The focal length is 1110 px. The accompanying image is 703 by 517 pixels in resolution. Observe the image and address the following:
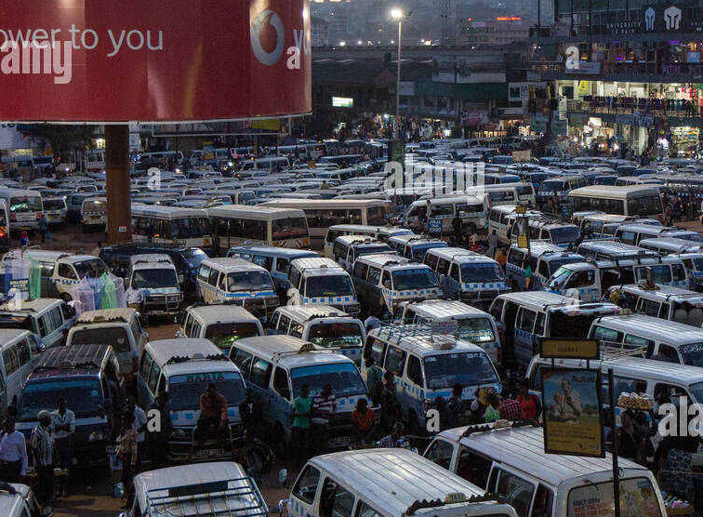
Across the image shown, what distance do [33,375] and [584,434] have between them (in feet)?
30.6

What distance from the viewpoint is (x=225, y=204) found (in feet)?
134

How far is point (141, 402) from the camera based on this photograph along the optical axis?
1738 centimetres

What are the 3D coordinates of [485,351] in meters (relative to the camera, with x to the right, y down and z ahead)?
(2.21, 1.52, 18.16)

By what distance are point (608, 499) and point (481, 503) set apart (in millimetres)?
1460

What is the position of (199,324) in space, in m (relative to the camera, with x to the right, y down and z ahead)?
(-2.71, 1.19, 20.20)

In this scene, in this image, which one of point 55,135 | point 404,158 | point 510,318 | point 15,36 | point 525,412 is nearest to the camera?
point 525,412

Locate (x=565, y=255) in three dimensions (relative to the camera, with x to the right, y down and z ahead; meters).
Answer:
(4.85, -0.07, 24.87)

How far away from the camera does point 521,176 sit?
47466 mm

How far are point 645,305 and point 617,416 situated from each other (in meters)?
6.72

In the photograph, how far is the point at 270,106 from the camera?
28.8 m

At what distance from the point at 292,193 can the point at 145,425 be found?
93.3ft

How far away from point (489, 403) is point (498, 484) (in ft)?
14.5

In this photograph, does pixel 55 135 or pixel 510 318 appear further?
pixel 55 135

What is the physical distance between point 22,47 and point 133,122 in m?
2.96

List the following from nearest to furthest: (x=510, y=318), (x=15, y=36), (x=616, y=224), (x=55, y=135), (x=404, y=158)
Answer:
(x=510, y=318)
(x=15, y=36)
(x=616, y=224)
(x=404, y=158)
(x=55, y=135)

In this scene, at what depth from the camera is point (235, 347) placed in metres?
18.2

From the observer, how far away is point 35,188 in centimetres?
4985

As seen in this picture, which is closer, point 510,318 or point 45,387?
point 45,387

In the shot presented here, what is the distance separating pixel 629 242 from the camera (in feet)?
95.2

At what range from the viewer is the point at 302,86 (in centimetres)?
3039

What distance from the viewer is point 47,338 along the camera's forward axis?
2182 cm

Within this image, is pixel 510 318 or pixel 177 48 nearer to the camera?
pixel 510 318
